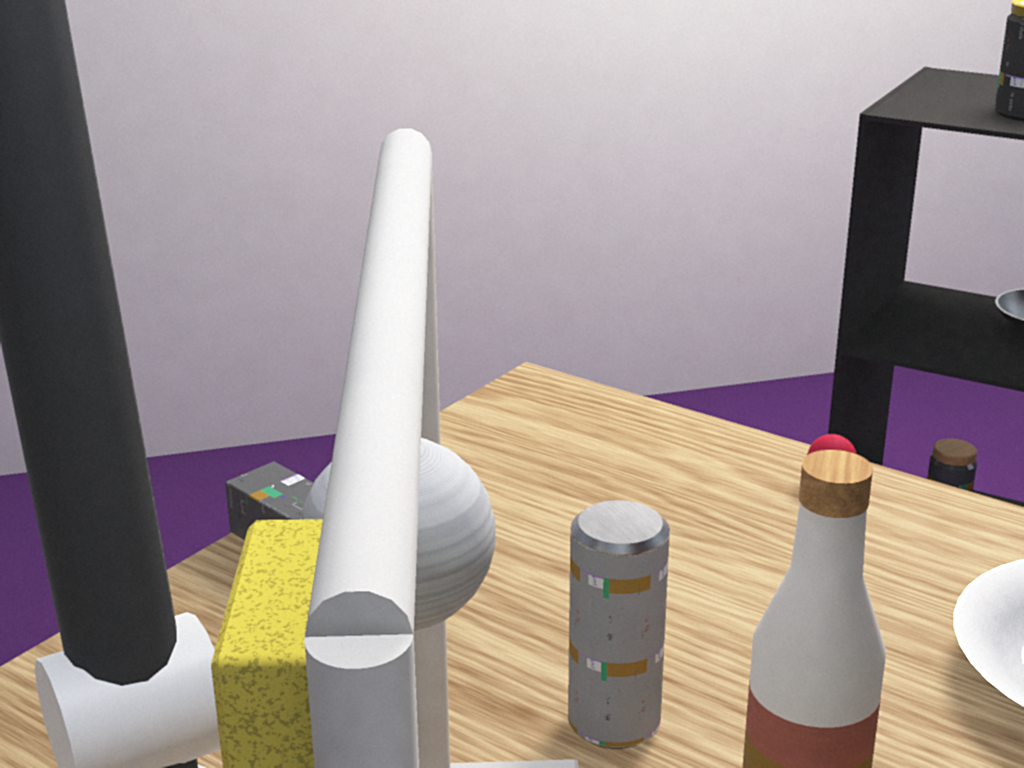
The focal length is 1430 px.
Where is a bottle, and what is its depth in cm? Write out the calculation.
Location: (819, 633)
Opposite edges: (767, 607), (875, 616)
Size in the image = sqrt((875 - 767)^2 + (616 - 607)^2) = 108 px
True size ≈ 4.7 cm
Depth = focal length * true size / size in the image = 1430 * 4.7 / 108 = 62.2 cm
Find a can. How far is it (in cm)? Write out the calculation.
Location: (617, 623)
Opposite edges: (616, 748), (620, 500)
Size in the image = sqrt((620 - 616)^2 + (748 - 500)^2) = 248 px
True size ≈ 14.0 cm
Depth = focal length * true size / size in the image = 1430 * 14.0 / 248 = 80.7 cm
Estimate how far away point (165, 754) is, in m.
0.66
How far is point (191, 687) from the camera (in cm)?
65.8
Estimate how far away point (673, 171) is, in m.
3.04
